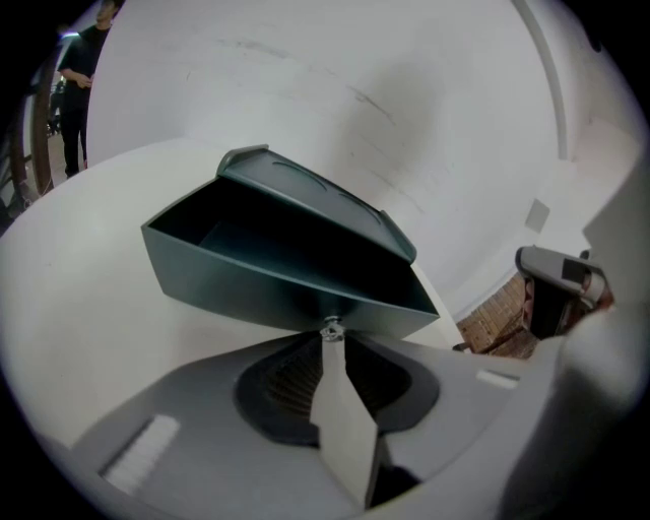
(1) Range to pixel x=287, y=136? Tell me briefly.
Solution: The depth is 31.6 cm.
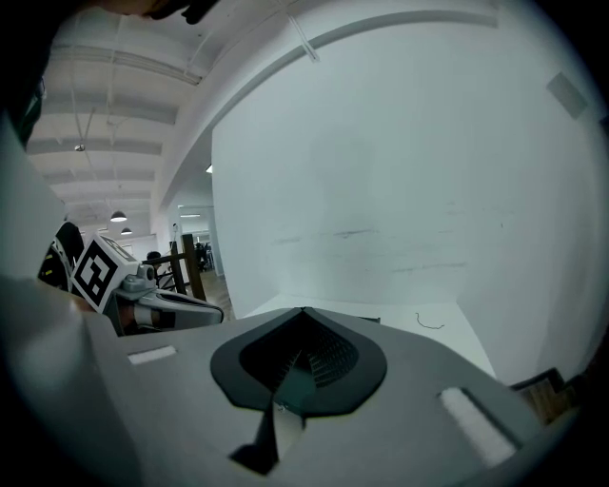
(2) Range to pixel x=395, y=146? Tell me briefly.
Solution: The depth is 38.7 cm.
